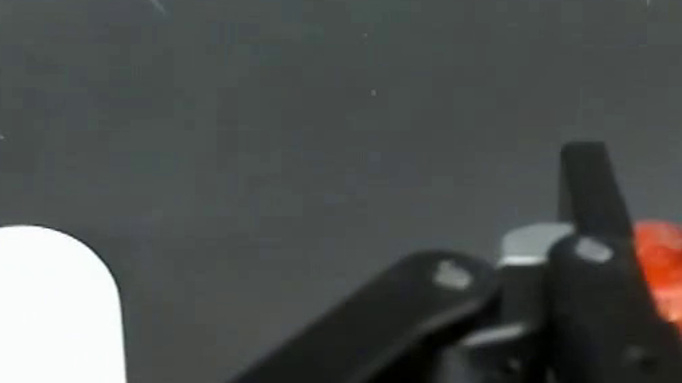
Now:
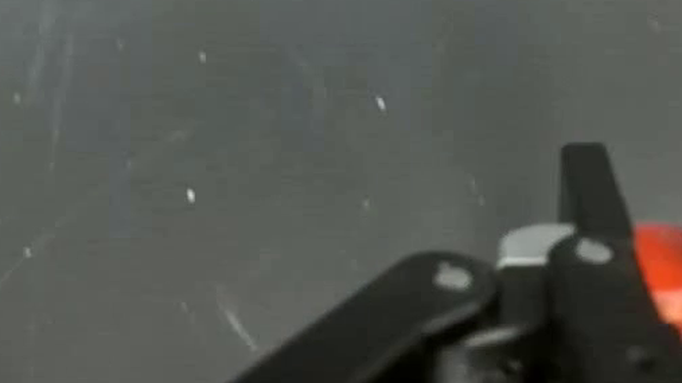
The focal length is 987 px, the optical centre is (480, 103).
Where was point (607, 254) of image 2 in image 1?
on the gripper
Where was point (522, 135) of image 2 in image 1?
out of view
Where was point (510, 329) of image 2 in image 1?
on the gripper
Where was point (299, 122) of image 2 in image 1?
out of view
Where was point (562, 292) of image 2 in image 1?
on the gripper
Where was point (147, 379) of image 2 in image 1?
[88, 46]
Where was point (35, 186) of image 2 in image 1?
out of view
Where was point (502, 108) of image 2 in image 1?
out of view
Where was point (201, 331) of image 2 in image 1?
[124, 6]
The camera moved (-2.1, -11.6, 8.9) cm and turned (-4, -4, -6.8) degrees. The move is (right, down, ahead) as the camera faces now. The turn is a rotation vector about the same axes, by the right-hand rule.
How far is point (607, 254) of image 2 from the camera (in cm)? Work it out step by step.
Match in image 1: it moves with the camera, so can't triangulate
Depth ≈ 12.7 cm
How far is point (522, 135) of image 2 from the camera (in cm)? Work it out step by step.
Match in image 1: out of view, so can't triangulate
Depth ≈ 22.3 cm
